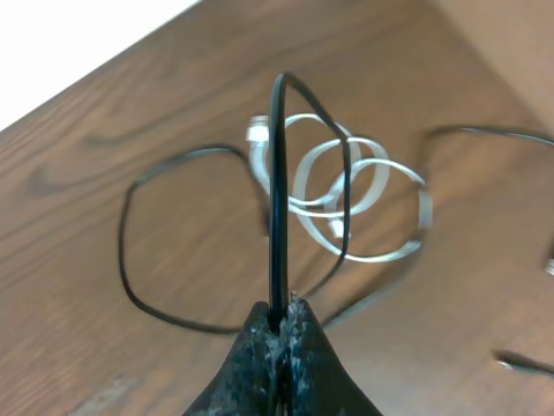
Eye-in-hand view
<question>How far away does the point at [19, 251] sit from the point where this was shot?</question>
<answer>approx. 39.5 cm</answer>
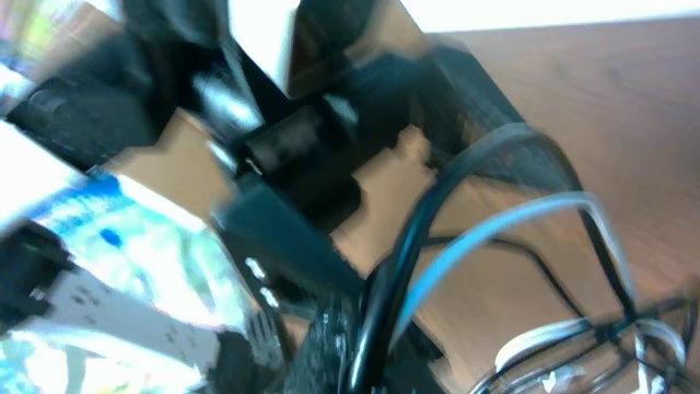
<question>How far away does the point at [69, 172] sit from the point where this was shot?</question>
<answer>approx. 19.7 cm</answer>
